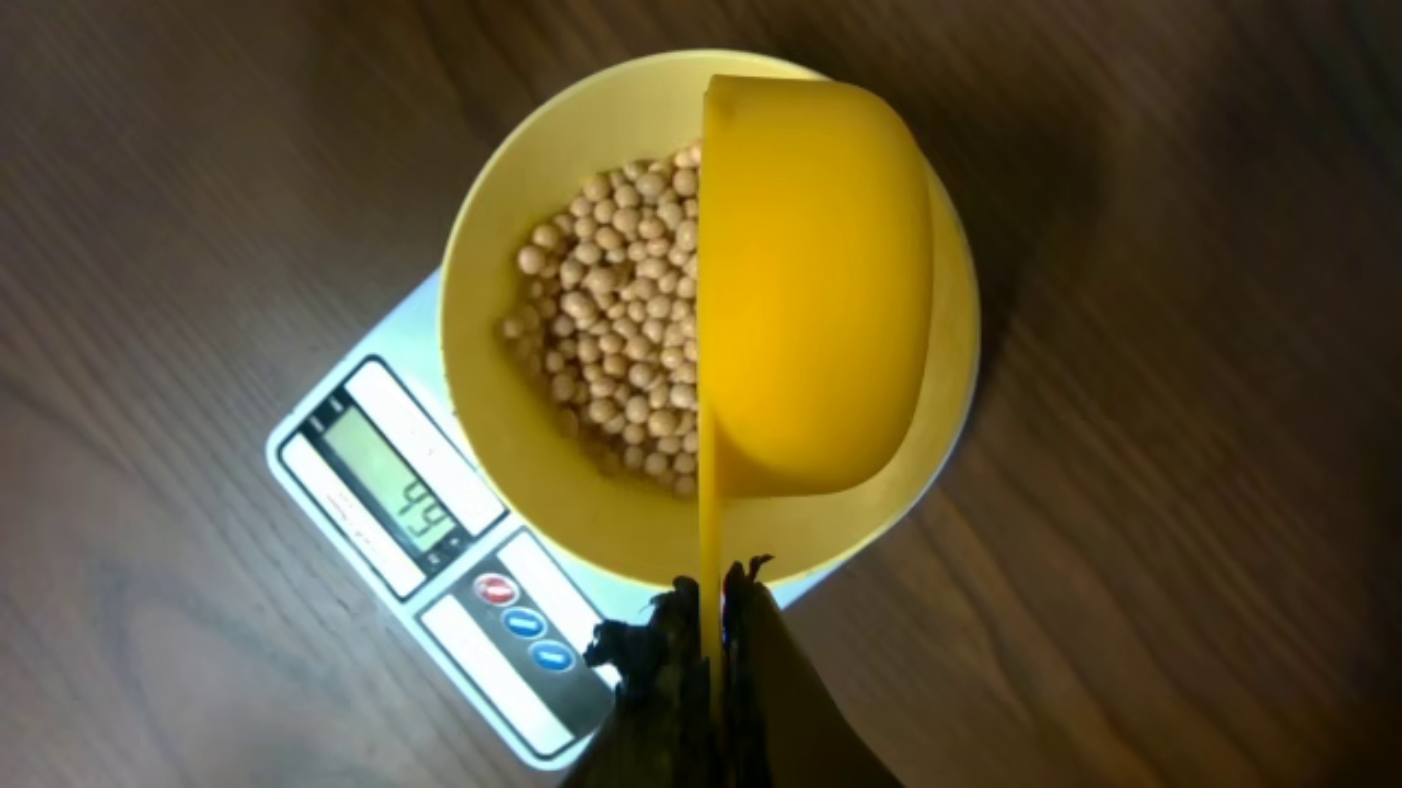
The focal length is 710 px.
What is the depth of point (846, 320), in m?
0.087
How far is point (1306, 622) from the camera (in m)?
0.233
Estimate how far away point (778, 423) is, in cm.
9.0
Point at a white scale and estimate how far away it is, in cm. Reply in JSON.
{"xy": [498, 603], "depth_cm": 23.4}
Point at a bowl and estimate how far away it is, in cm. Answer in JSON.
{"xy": [625, 117], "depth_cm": 16.6}
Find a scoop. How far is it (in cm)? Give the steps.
Location: (816, 184)
Endpoints: (700, 383), (919, 388)
Apparent size = sqrt((919 - 700)^2 + (388 - 383)^2) = 219 px
Actual size: about 2.9 cm
Depth = focal length * actual size / apparent size = 710 * 2.9 / 219 = 9.4 cm
